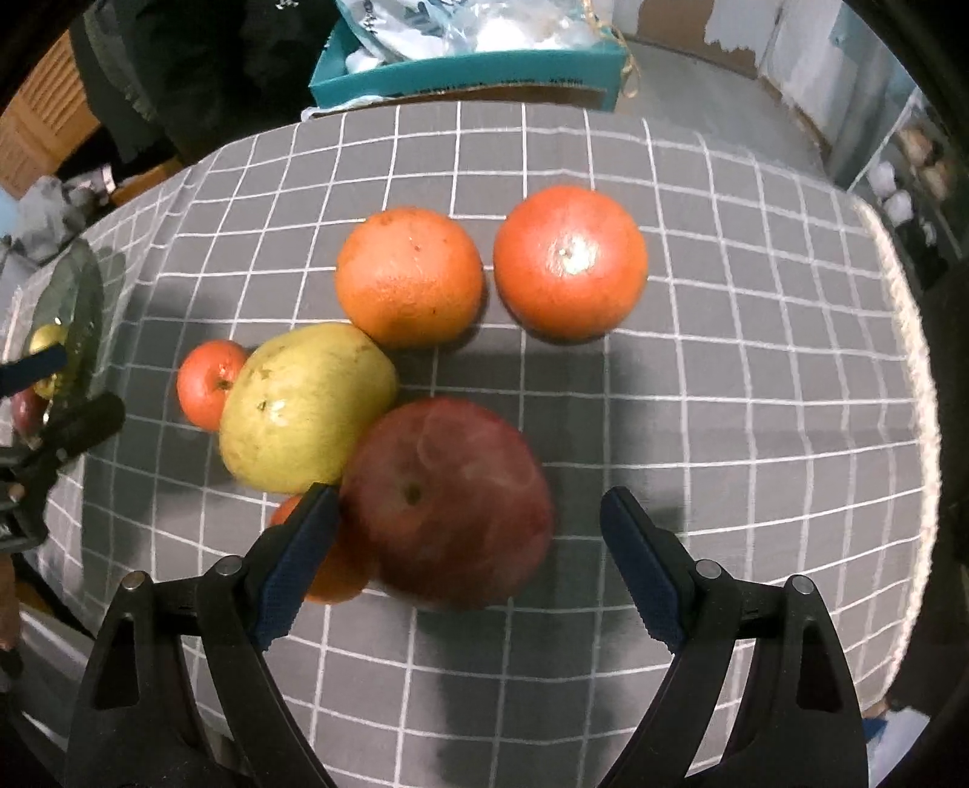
Operator: In the real world, how wide is the pale orange citrus at (409, 283)? Report lengths in inches.
Robot: 2.3in
Operator: Depth comparison between the large dark red apple-like fruit at (448, 503) and the pale orange citrus at (409, 283): which is farther?
Robot: The pale orange citrus
